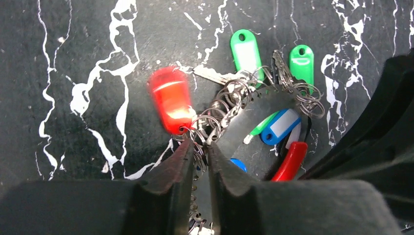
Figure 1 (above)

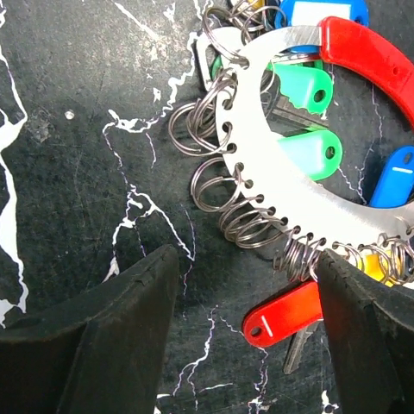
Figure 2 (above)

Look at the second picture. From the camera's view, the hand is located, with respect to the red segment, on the left.
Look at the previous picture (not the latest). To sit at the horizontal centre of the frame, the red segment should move left.
